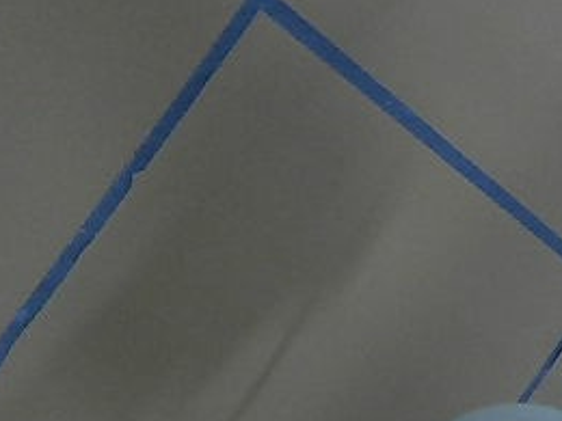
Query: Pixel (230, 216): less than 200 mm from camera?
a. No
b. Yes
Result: a. No
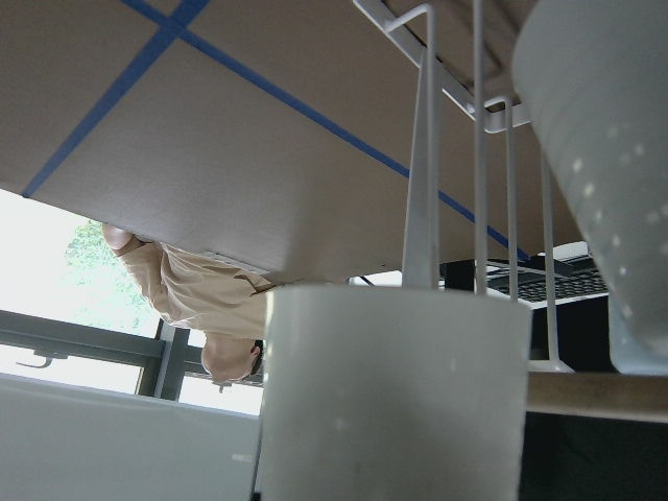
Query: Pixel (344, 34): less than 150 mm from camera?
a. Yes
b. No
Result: b. No
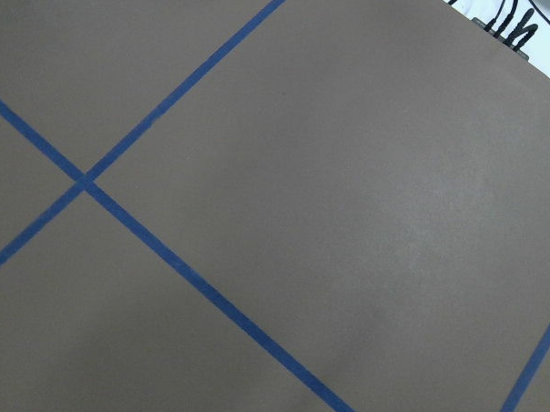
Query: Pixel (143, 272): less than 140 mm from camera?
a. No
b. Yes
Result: a. No
